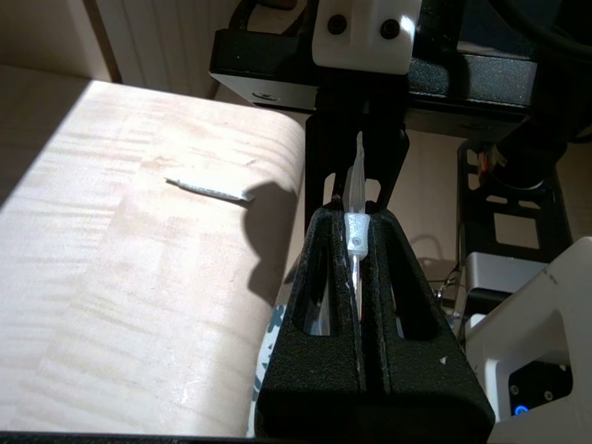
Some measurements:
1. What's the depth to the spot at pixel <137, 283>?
286 millimeters
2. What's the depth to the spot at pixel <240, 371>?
265 millimeters
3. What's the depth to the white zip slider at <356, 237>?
107 millimeters
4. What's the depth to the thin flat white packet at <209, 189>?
326 millimeters
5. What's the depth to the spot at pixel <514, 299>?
363 millimeters
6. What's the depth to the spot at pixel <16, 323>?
265 millimeters
